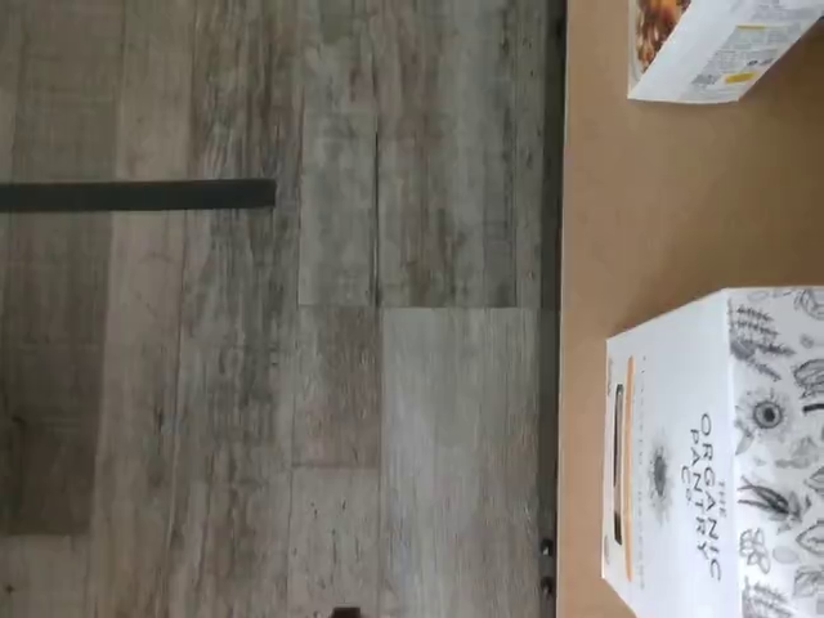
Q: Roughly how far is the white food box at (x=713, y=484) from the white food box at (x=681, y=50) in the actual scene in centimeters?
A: 21 centimeters.
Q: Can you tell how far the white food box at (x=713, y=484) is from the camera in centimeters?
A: 23 centimeters.
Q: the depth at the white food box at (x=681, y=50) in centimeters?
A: 35 centimeters.
